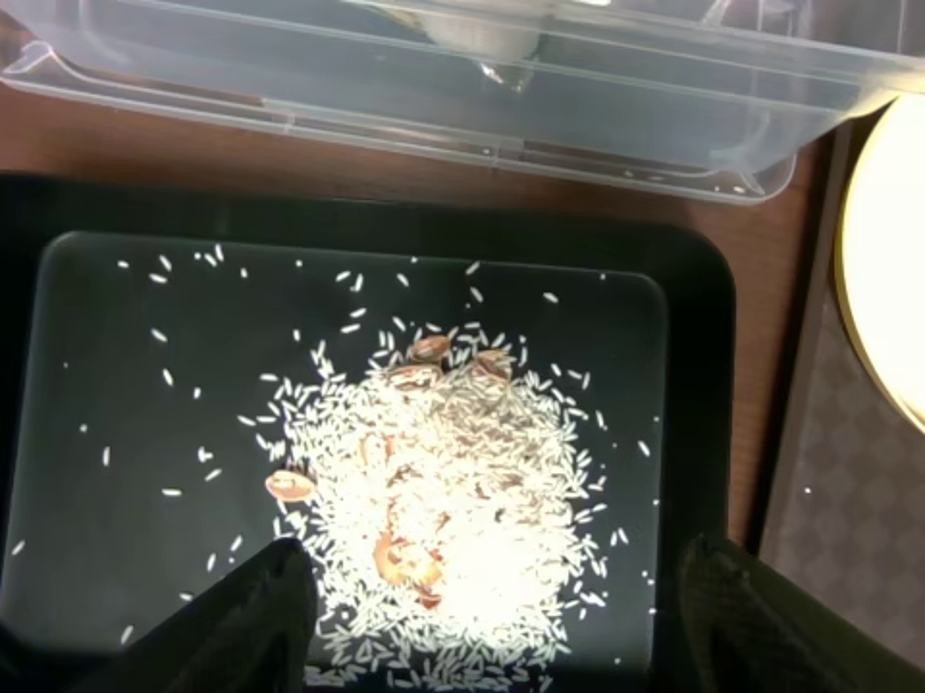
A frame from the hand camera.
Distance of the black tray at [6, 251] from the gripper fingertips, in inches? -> 9.0 in
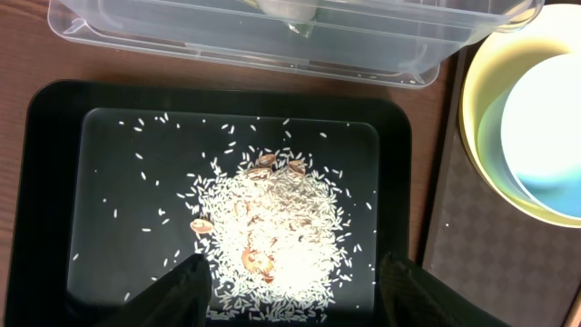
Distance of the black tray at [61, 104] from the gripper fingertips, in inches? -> 8.8 in
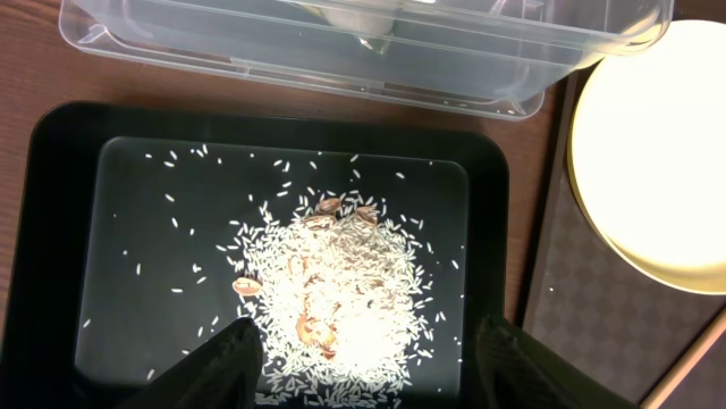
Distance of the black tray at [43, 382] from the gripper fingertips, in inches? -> 9.1 in
